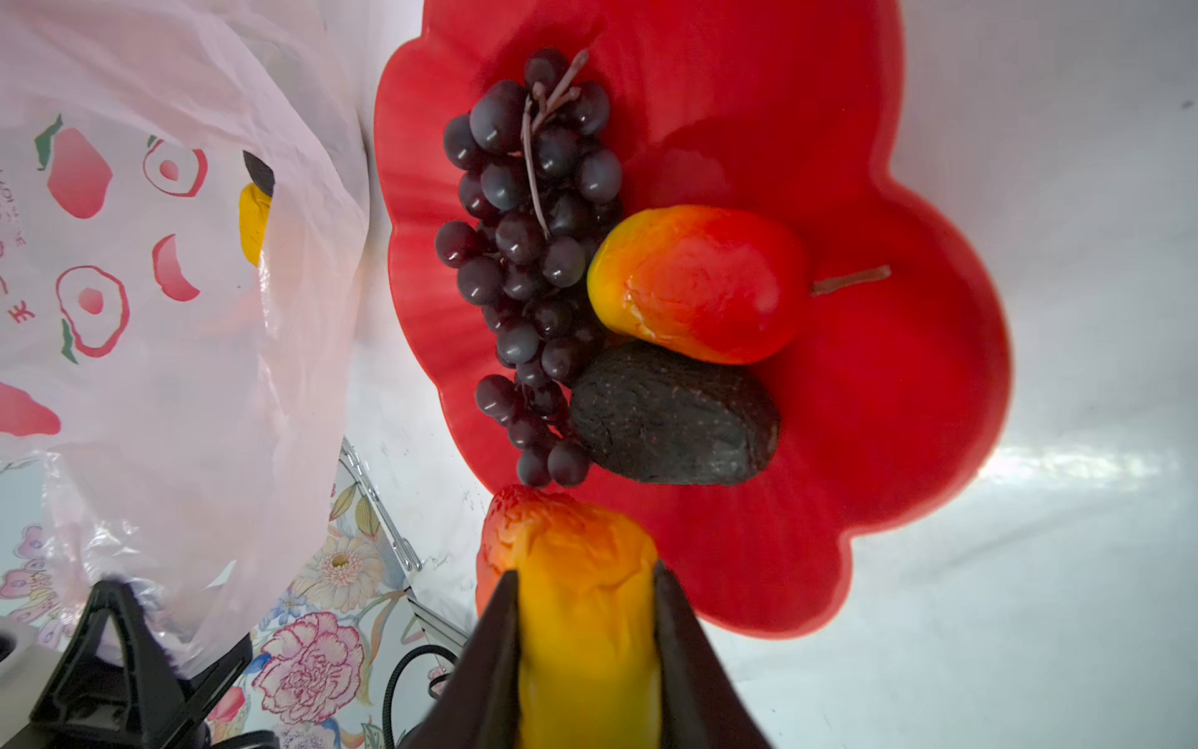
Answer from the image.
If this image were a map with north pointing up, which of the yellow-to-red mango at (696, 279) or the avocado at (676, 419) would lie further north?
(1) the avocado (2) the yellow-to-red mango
(2)
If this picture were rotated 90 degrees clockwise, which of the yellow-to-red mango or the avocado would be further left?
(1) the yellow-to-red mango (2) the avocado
(2)
